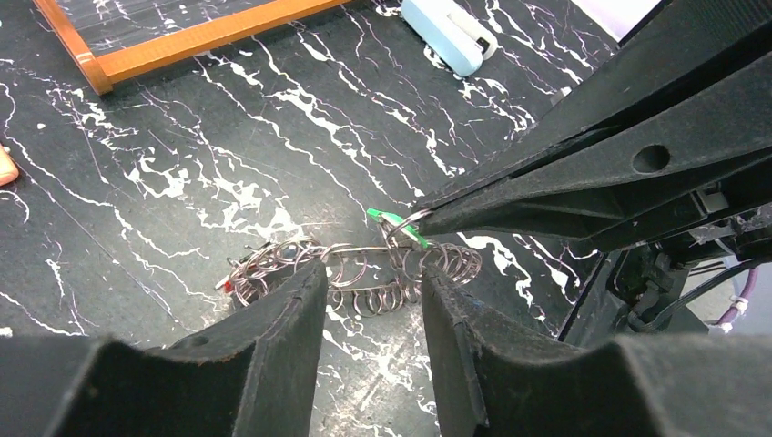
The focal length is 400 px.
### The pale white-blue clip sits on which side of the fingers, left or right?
right

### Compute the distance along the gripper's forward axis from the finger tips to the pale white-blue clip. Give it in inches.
12.7

